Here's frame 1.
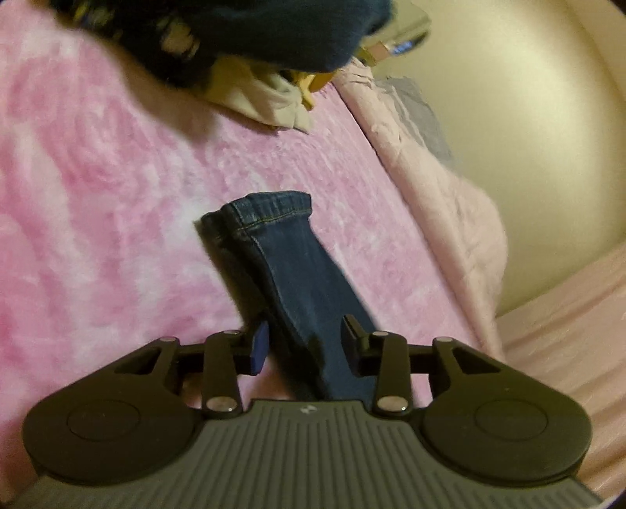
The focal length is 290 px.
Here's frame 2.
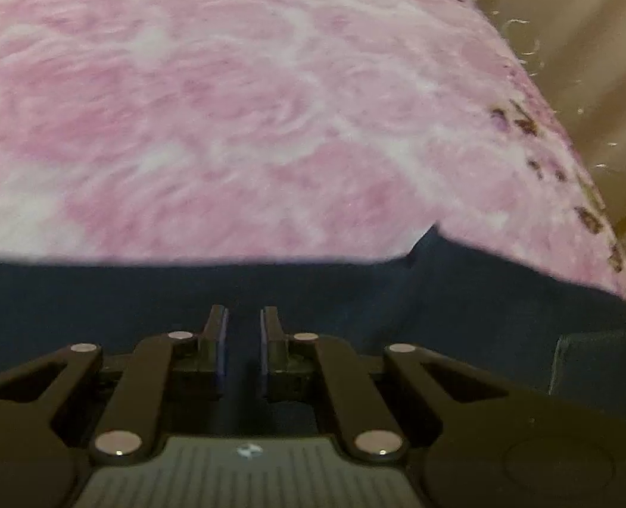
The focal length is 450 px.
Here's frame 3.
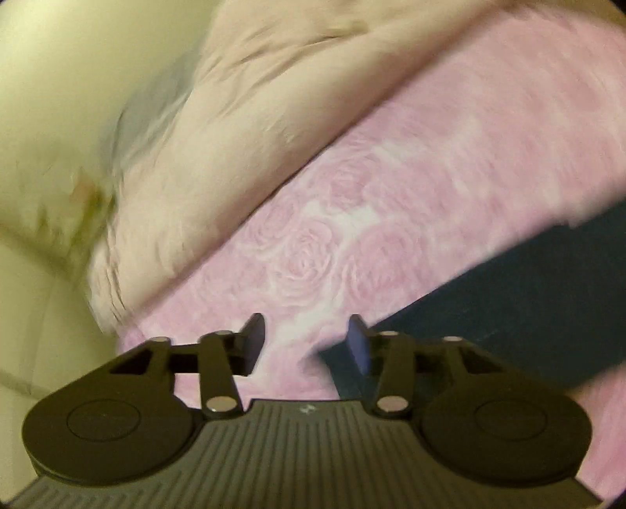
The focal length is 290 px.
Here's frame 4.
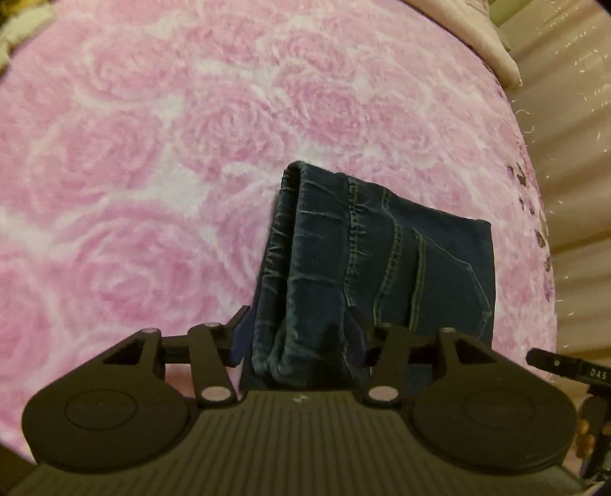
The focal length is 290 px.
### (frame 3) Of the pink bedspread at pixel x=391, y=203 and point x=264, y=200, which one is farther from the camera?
point x=264, y=200

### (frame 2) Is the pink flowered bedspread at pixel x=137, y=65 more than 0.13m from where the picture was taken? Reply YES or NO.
YES

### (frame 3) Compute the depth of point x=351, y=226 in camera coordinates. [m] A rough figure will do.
0.39

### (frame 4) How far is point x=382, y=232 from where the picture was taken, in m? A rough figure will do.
0.23

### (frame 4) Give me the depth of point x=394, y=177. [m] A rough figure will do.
0.34

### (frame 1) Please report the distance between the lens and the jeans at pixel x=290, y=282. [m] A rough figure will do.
0.17

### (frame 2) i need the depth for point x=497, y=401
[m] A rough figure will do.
0.07

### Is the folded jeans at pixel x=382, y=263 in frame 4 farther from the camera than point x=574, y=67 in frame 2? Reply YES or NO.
NO

